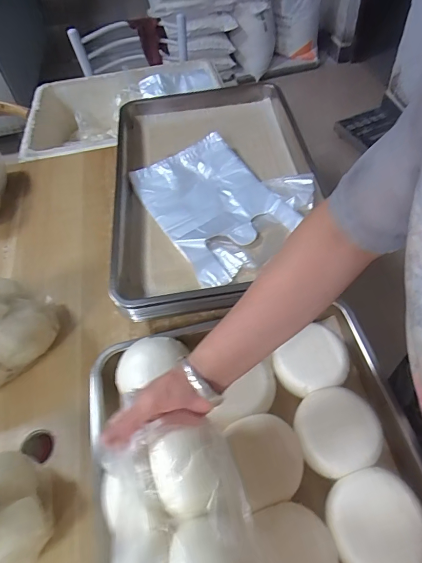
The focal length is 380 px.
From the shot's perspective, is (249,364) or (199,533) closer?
(199,533)

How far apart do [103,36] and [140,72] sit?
15.9cm

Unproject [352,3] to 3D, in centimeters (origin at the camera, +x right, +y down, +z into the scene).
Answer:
(87.5, -172.7, 219.8)

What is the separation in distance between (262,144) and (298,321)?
58.0cm

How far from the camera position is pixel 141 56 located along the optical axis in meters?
1.260

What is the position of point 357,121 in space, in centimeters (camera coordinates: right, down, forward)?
(76.8, -84.2, 191.2)

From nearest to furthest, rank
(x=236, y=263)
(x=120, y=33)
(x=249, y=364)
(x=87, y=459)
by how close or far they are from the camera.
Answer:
(x=249, y=364)
(x=87, y=459)
(x=236, y=263)
(x=120, y=33)

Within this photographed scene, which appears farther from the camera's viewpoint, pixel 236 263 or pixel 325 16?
pixel 325 16

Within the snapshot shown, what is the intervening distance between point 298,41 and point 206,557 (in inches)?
107.00

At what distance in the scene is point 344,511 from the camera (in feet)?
1.452

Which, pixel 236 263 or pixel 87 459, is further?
pixel 236 263

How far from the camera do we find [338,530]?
434 millimetres

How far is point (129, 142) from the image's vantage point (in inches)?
34.78

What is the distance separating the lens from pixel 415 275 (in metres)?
0.248

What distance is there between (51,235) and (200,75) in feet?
2.469

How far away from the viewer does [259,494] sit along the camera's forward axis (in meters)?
0.462

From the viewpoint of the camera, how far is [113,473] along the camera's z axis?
375 mm

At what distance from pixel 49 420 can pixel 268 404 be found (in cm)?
33.1

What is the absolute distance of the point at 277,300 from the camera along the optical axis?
0.396 metres

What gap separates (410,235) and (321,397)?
1.021 feet

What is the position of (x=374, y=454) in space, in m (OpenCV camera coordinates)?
(0.194, 0.202, 0.463)

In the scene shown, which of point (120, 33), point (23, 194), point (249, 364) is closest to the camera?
point (249, 364)

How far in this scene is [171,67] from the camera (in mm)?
1275
